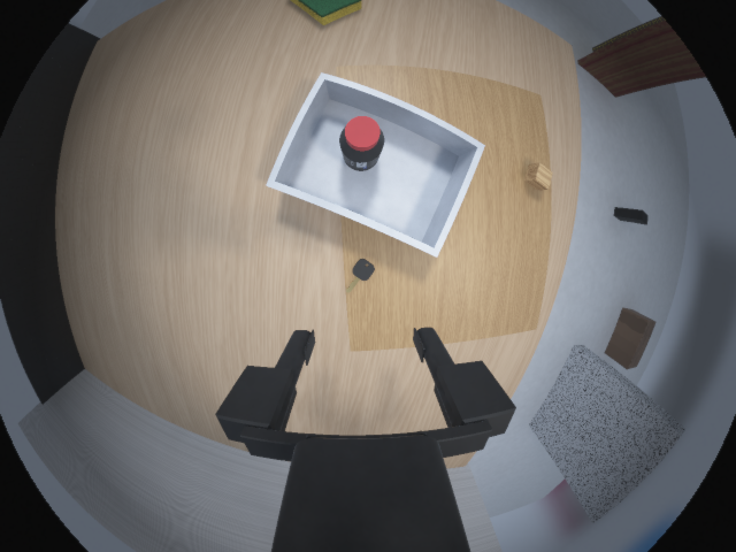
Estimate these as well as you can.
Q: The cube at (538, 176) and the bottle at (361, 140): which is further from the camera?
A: The cube.
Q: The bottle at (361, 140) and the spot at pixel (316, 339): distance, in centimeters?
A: 25.9 cm.
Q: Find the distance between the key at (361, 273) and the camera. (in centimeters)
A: 30.4 cm.
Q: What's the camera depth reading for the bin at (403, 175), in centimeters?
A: 27.5 cm.
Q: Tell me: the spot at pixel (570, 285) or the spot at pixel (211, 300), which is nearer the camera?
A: The spot at pixel (211, 300).
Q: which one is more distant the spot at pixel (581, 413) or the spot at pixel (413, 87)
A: The spot at pixel (581, 413).
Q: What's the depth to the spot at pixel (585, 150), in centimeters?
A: 101.2 cm.
